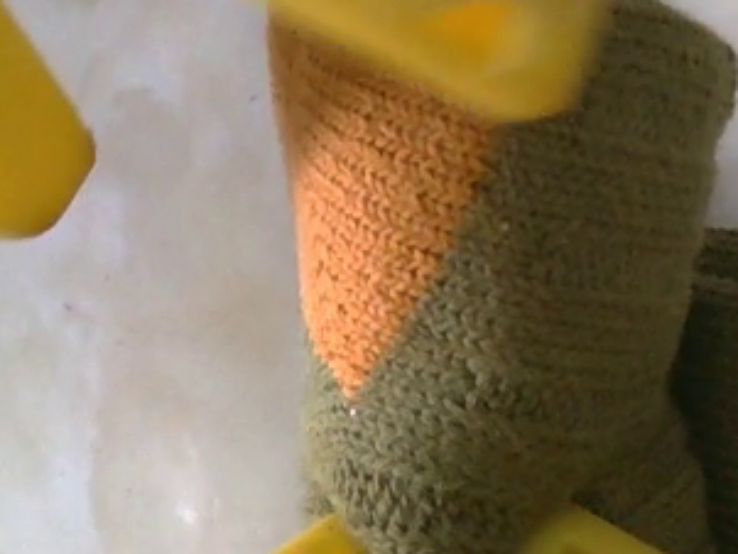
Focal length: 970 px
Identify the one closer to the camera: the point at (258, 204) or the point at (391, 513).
The point at (391, 513).
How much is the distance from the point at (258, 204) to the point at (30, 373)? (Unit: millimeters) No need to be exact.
About 44mm.
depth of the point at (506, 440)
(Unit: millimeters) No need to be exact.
About 79mm.
